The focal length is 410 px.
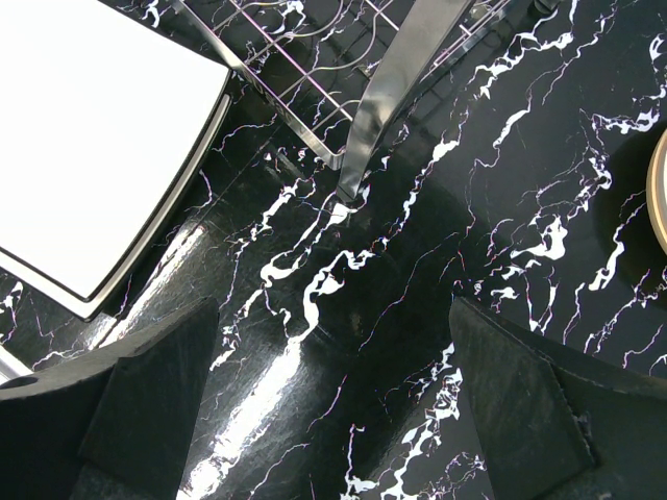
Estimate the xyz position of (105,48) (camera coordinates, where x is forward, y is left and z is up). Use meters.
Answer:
(0.328, 0.188, 0.167)

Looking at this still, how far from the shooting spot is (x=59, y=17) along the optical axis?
32.9 cm

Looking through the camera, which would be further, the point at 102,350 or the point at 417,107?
the point at 417,107

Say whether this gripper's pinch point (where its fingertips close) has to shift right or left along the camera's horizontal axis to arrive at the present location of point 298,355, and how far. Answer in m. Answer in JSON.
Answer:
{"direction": "left", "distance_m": 0.030}

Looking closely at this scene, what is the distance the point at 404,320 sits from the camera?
342 mm

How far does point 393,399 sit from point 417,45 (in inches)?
10.33

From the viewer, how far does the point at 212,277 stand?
1.120 feet

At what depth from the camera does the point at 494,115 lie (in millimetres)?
369

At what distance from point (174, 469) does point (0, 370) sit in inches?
12.46

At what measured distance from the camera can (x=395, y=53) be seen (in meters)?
0.186

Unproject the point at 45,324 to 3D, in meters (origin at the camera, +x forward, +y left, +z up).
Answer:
(0.331, 0.240, -0.058)

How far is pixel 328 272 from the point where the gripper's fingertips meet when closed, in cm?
19.6

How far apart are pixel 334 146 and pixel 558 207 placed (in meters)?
0.206

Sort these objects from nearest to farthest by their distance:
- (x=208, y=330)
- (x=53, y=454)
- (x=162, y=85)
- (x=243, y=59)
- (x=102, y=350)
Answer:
(x=53, y=454), (x=102, y=350), (x=208, y=330), (x=162, y=85), (x=243, y=59)

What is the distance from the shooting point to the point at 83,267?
307 millimetres

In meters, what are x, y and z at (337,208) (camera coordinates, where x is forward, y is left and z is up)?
(0.353, 0.000, 0.039)

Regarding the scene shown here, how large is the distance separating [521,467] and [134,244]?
305mm

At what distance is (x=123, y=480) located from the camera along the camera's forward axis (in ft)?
0.275

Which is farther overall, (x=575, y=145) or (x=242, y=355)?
(x=575, y=145)

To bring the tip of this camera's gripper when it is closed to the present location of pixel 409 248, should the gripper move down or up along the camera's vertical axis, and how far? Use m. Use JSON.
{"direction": "up", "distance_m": 0.025}

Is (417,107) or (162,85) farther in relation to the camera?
(417,107)

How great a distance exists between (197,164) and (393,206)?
168mm

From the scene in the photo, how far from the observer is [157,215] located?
323 millimetres

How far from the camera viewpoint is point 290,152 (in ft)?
1.173

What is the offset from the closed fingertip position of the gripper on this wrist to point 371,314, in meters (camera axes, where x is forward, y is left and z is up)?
(0.193, -0.030, -0.030)

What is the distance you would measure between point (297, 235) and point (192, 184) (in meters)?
0.100

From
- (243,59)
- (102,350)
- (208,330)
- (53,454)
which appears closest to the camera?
(53,454)
